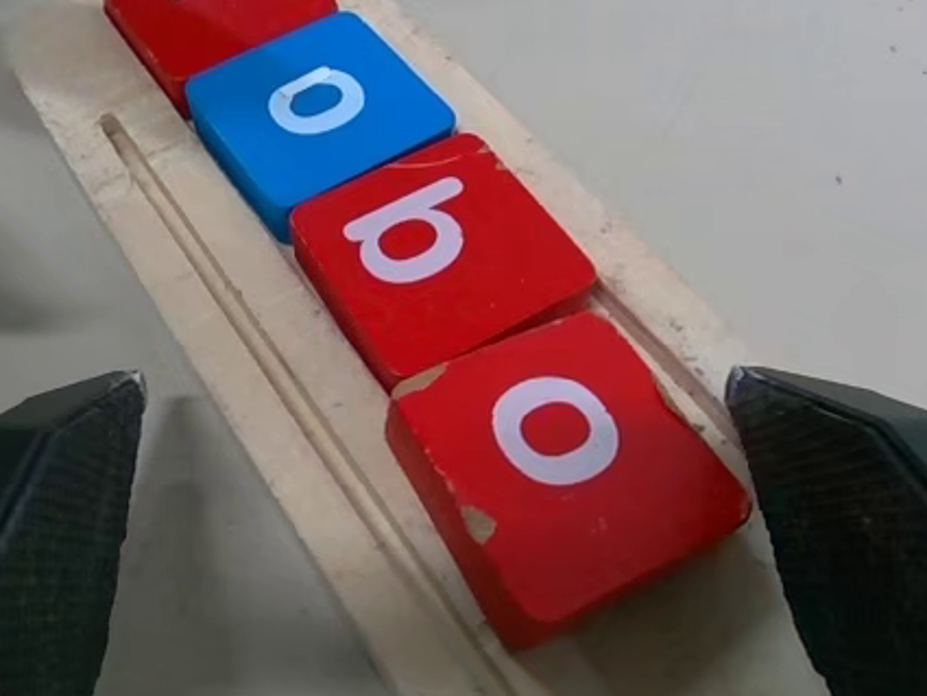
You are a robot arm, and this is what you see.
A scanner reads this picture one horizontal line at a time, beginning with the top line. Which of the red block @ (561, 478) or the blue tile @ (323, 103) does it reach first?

the blue tile

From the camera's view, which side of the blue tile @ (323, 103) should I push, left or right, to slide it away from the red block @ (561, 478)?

right

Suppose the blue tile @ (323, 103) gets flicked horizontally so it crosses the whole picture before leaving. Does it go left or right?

right

